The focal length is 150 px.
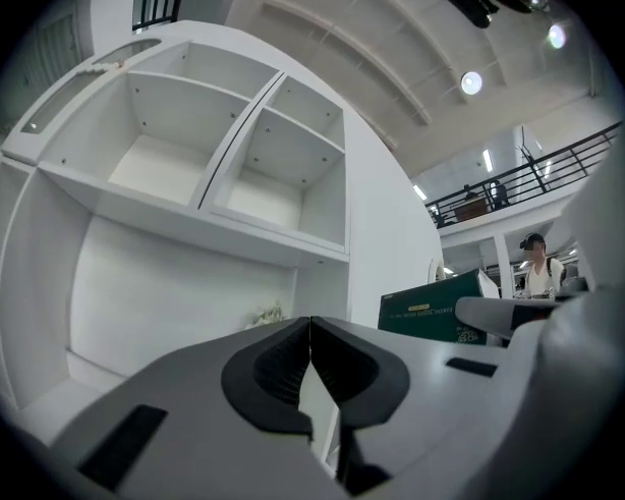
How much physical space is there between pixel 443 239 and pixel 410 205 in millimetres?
2683

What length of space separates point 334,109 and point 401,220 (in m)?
0.887

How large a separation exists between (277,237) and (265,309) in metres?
0.289

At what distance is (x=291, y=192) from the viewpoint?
56.0 centimetres

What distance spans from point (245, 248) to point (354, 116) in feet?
5.217

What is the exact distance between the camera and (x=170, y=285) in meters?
0.306

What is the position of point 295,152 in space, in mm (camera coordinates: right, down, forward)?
(-49, -291, 408)

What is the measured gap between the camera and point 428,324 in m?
0.140

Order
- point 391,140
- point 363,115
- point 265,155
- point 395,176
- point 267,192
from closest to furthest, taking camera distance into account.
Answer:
point 265,155, point 267,192, point 395,176, point 363,115, point 391,140

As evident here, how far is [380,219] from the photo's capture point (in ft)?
2.840

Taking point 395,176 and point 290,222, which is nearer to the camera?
point 290,222

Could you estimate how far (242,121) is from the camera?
0.241 meters

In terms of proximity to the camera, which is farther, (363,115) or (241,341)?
(363,115)

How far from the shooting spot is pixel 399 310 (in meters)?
0.182

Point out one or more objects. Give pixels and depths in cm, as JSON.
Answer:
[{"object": "pack", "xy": [432, 310], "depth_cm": 14.2}]

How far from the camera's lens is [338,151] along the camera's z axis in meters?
0.392

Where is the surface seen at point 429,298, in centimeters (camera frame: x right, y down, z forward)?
(13.3, 5.6, 14.9)

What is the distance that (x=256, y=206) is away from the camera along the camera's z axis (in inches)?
18.73
